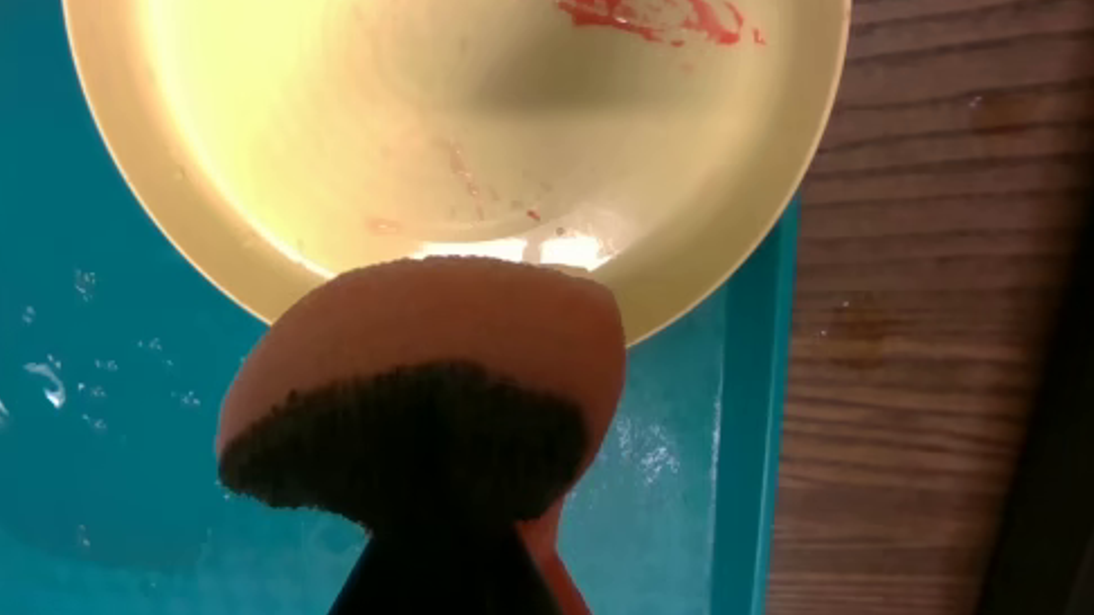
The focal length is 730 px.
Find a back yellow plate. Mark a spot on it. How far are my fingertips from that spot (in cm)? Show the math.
Where the fingertips would meet: pixel (441, 547), depth ≈ 9.5 cm
Back yellow plate: pixel (368, 109), depth ≈ 20.2 cm
Forward = object depth - fingertip depth = 20.2 - 9.5 = 10.7 cm
Right of the fingertips ≈ -2.1 cm
Down from the fingertips ≈ -8.2 cm
Distance = √(forward² + right² + down²) = √(10.7² + (-2.1)² + (-8.2)²) = 13.6 cm
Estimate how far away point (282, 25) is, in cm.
19.5
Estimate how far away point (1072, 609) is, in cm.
19.3
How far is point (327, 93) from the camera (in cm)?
20.2
